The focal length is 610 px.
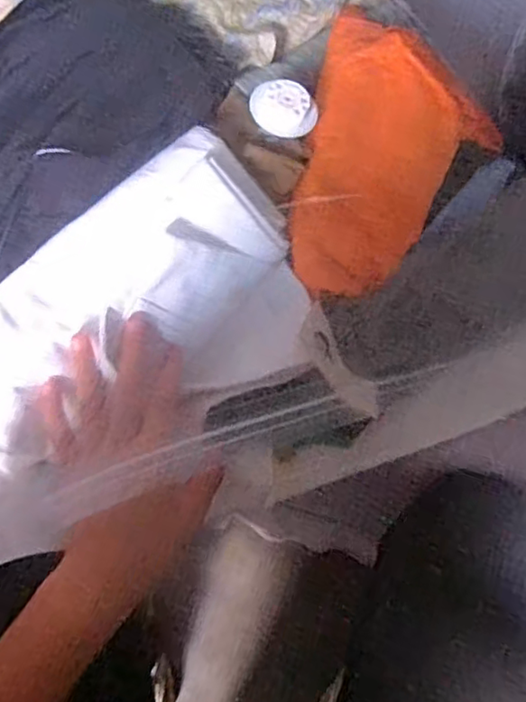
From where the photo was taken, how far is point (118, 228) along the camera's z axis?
0.419m

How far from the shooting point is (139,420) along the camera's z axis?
0.416 metres

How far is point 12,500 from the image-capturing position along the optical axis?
0.421 metres

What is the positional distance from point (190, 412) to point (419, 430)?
0.637 feet

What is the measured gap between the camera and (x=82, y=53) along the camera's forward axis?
1.508 ft

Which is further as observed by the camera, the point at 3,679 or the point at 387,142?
the point at 387,142

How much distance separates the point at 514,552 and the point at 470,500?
0.048 meters

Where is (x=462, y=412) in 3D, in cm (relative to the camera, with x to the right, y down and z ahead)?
(16.2, 4.7, 50.0)

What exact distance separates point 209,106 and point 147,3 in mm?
98

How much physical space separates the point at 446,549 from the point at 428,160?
31.7 centimetres

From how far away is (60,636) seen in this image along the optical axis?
38.5cm

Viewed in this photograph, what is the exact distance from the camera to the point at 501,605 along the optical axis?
1.619ft

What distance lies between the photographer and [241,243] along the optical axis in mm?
419

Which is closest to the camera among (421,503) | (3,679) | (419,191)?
(3,679)

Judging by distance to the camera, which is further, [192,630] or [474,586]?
[192,630]

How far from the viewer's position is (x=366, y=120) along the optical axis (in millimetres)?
481

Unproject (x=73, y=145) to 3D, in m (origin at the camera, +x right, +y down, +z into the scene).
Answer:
(-0.138, -0.151, 0.433)

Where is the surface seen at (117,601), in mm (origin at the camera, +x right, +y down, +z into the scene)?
(-88, 151, 394)

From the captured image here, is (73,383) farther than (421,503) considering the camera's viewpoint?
No

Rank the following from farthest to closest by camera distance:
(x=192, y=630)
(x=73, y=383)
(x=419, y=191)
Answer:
(x=192, y=630)
(x=419, y=191)
(x=73, y=383)

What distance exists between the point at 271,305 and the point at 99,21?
271mm

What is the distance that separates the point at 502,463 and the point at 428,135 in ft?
0.887

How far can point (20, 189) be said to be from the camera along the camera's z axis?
43.1 centimetres
